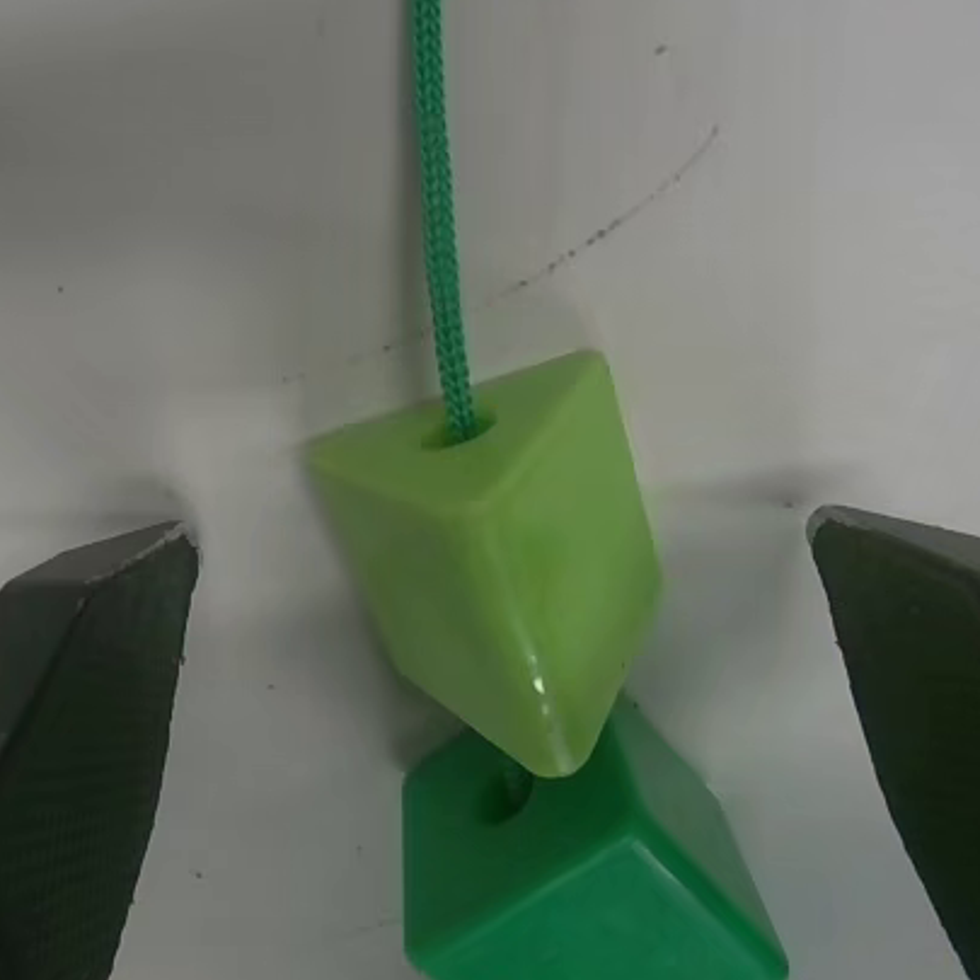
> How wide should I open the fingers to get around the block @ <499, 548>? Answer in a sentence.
The estimated width of the block @ <499, 548> is 2.8 cm.
